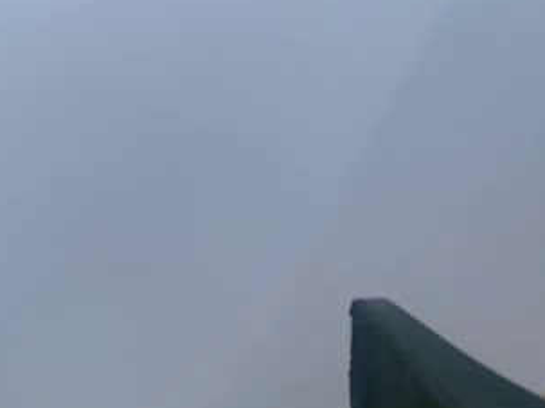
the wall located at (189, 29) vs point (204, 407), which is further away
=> point (204, 407)
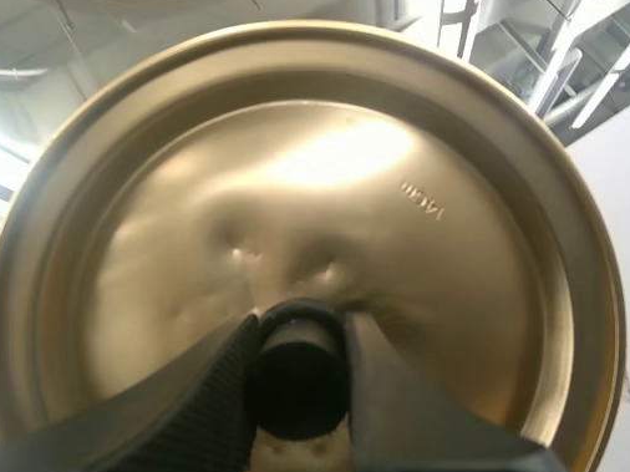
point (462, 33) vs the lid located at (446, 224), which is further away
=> point (462, 33)
